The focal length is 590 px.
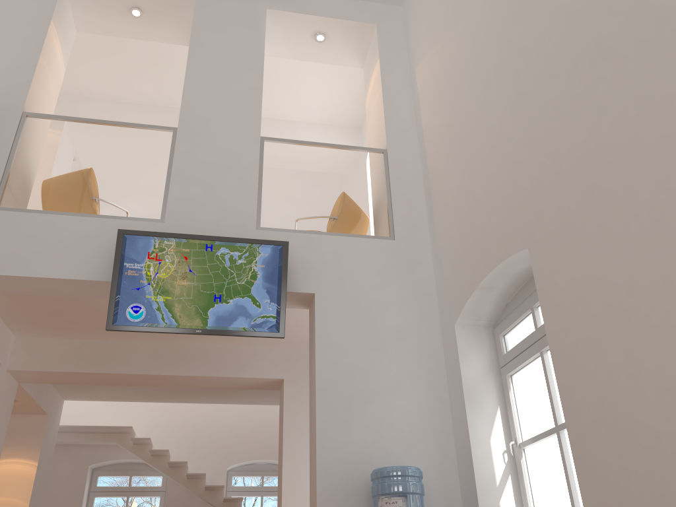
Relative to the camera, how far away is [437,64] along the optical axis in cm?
575

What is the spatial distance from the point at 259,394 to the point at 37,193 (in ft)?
16.7

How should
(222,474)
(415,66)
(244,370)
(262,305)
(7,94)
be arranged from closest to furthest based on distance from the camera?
(262,305) < (7,94) < (415,66) < (244,370) < (222,474)

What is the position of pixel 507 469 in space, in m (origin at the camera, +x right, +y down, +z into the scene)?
(1.26, 1.60, 4.34)

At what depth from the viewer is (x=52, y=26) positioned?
6.11 metres

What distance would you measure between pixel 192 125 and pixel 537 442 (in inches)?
164

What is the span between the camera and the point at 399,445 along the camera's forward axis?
4583 millimetres

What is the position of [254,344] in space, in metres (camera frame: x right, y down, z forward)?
(-1.04, 1.13, 7.27)

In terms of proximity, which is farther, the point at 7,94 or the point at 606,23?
the point at 7,94

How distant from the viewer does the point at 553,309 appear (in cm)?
339

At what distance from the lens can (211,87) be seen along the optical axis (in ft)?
19.8

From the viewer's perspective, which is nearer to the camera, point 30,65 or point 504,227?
point 504,227

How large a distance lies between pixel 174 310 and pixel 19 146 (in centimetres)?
220

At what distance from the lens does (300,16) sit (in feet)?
22.5

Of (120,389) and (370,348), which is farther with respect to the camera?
(120,389)

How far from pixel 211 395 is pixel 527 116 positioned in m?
6.93

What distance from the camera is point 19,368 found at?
6661mm

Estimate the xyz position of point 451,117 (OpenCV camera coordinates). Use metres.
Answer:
(1.02, -1.23, 5.27)

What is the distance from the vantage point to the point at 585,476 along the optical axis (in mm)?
2986

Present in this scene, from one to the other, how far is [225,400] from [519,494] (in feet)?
19.8

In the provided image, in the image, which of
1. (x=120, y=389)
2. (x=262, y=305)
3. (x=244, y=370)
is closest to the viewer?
(x=262, y=305)

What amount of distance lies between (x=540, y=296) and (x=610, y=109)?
1.15 m

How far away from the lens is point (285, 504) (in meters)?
6.49
